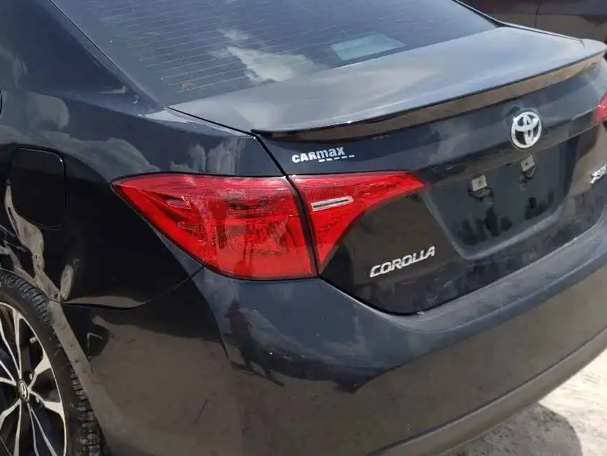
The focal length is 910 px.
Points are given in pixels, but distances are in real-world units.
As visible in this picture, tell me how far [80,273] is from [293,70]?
81cm

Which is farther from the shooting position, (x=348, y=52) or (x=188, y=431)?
(x=348, y=52)

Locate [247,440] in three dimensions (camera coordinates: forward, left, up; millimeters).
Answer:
(2121, 130, -493)

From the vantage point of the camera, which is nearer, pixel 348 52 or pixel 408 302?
pixel 408 302

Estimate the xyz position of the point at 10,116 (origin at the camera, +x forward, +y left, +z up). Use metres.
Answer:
(2.54, 0.83, 0.32)

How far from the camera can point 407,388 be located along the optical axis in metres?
2.16

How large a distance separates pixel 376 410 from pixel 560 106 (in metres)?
1.00

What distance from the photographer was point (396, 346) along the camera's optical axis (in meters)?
2.14

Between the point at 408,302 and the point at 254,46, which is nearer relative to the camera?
the point at 408,302

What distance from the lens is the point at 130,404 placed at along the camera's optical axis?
228 centimetres

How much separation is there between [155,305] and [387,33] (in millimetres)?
1252

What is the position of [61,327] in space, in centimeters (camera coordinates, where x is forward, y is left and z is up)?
(238, 64, -26)

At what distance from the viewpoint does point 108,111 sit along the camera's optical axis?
2291mm

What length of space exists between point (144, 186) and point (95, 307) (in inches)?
14.2

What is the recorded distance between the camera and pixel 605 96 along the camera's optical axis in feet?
9.06

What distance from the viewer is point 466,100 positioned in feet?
7.43

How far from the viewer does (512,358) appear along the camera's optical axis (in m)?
2.37

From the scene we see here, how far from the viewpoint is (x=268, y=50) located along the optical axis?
8.59ft

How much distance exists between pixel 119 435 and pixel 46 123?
856 millimetres

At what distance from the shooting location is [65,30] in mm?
2528

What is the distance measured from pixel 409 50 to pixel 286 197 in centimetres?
93
